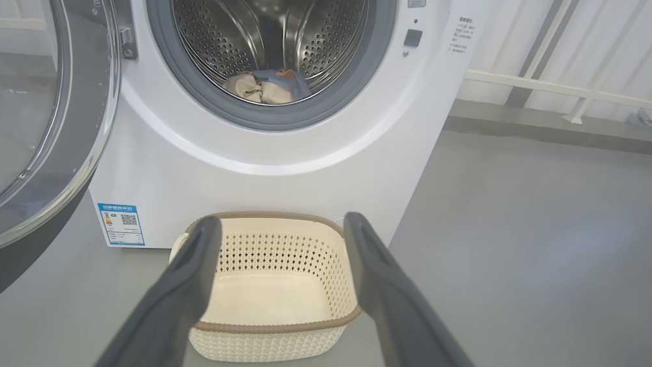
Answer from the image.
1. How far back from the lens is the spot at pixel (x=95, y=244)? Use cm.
59.0 cm
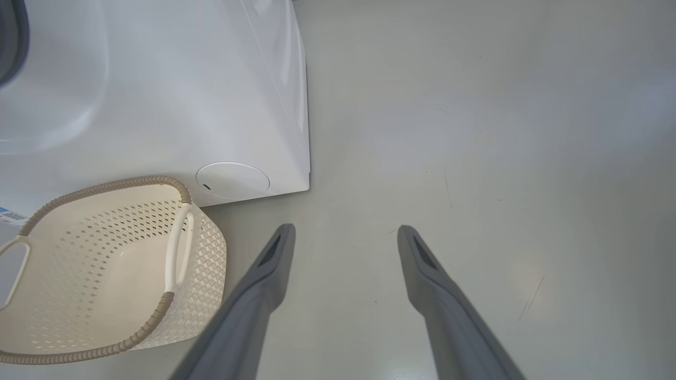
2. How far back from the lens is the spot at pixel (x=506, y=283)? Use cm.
33.7 cm
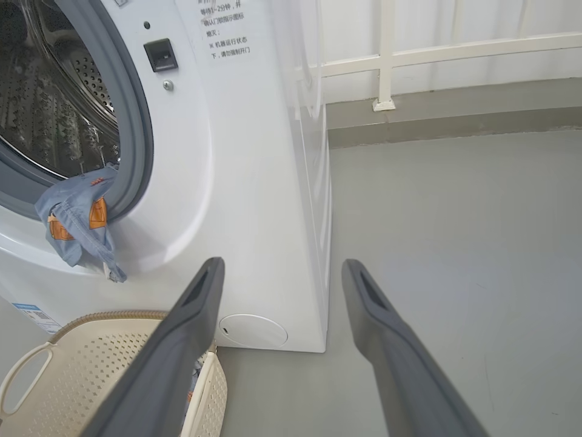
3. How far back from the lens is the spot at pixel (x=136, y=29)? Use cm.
21.4 cm
